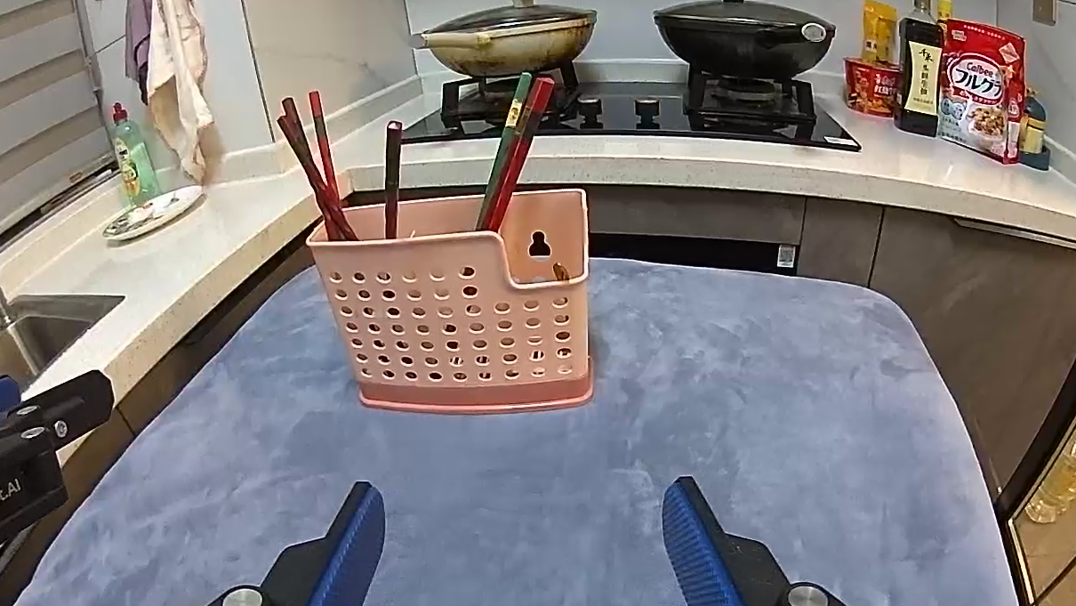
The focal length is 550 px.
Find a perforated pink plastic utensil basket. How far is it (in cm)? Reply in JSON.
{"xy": [453, 317], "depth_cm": 36.2}
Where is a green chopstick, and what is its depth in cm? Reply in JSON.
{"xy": [508, 149], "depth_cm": 32.3}
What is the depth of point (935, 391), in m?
0.363
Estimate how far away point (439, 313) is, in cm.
36.2
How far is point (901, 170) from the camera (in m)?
0.604
